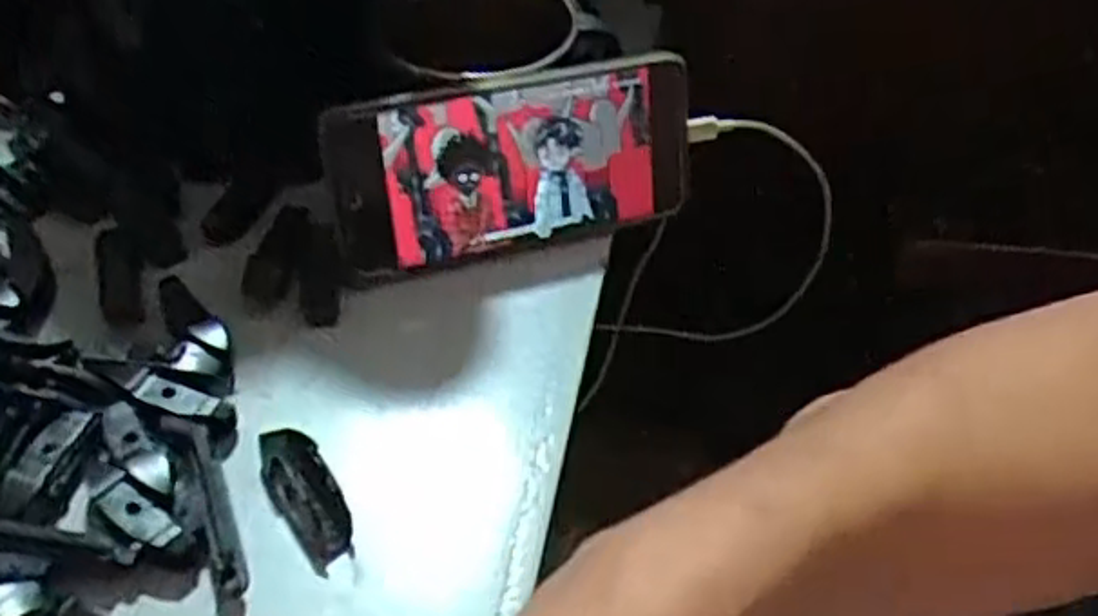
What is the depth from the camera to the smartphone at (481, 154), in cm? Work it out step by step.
Edge pixels: (333, 201), (686, 128)
Real span parallel to the image plane ≈ 15.4 cm
Apparent span = √((686 - 333)² + (201 - 128)²) = 360 px
Focal length ≈ 1040 px
Distance from the camera = focal length × real span / apparent span = 1040 × 15.4 / 360 = 44.5 cm
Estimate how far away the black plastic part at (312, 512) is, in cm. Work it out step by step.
Edge pixels: (271, 431), (339, 558)
Real span parallel to the image plane ≈ 5.0 cm
Apparent span = √((339 - 271)² + (558 - 431)²) = 144 px
Distance from the camera = focal length × real span / apparent span = 1040 × 5.0 / 144 = 36.1 cm
